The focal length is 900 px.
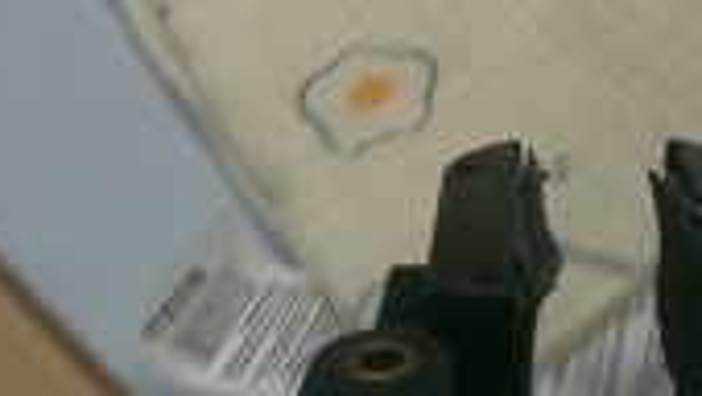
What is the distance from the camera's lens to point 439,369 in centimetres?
7.0

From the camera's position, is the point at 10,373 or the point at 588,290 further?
the point at 10,373

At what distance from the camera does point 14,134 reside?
0.223 metres

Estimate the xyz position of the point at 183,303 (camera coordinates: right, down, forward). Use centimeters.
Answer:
(-3.1, 2.0, 18.2)

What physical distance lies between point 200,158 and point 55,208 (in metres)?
0.032

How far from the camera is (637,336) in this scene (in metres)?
0.140

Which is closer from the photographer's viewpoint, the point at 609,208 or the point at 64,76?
the point at 609,208

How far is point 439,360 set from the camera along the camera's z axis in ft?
0.232

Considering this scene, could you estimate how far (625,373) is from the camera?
136 mm

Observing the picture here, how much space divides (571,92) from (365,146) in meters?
0.044

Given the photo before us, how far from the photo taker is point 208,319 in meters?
0.177

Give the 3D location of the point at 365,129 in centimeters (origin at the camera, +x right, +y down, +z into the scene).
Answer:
(0.4, -1.4, 18.9)

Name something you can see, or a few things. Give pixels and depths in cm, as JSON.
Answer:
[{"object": "white label", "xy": [233, 323], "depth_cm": 17.4}]

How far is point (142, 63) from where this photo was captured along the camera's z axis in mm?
224

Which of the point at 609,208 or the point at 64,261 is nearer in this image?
the point at 609,208

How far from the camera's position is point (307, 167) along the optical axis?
7.39 inches

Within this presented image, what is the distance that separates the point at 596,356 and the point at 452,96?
0.069 m
